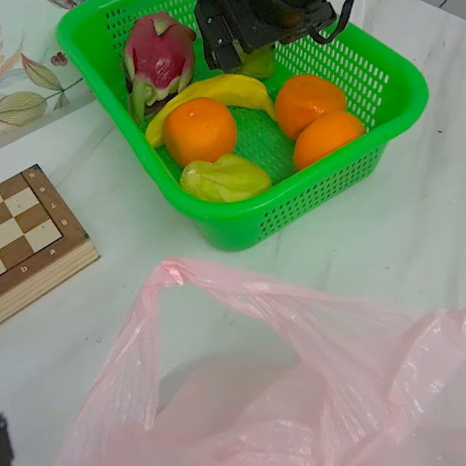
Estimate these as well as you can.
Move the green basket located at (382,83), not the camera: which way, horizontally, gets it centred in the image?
Left
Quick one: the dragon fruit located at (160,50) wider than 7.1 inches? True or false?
False
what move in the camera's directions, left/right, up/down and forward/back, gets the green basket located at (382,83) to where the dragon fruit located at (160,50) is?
9.0 inches to the left, 1.7 inches up, 2.3 inches forward
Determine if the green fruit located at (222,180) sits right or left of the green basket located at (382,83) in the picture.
Left
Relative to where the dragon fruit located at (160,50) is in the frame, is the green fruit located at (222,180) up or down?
Down
